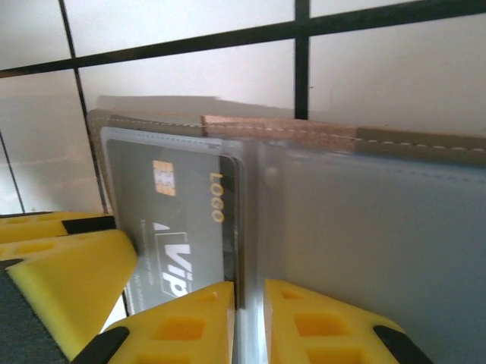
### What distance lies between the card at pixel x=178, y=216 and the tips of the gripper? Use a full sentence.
The distance from the fingertips to the card at pixel x=178, y=216 is 3 cm.

